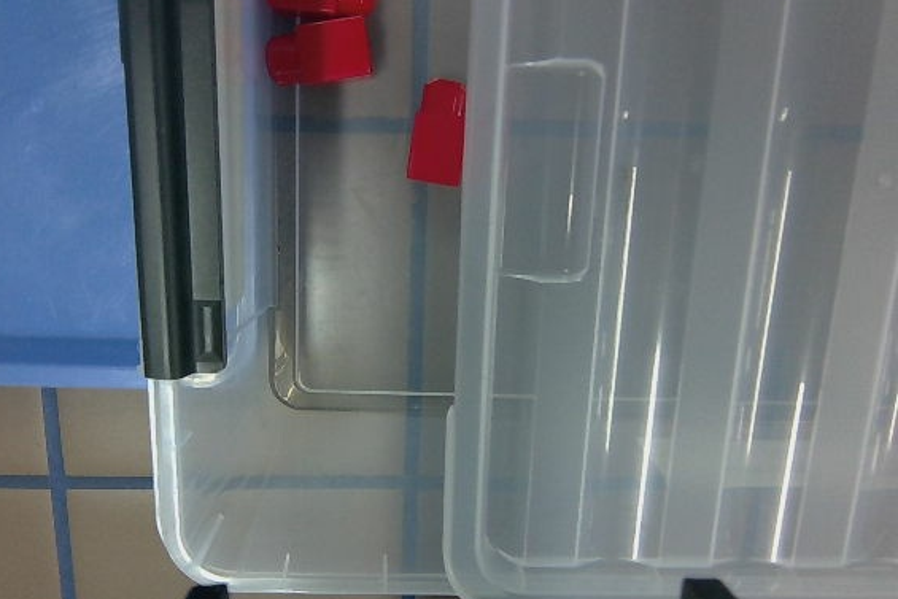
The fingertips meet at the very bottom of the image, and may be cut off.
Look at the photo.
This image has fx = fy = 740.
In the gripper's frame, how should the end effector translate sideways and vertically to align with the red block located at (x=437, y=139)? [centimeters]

The alignment correction needed for the red block located at (x=437, y=139) in the tool frame is 1.0 centimeters right and 13.7 centimeters up.

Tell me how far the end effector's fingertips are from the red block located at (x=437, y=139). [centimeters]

Distance from the claw tips to the red block located at (x=437, y=139) is estimated at 30.3 centimeters.

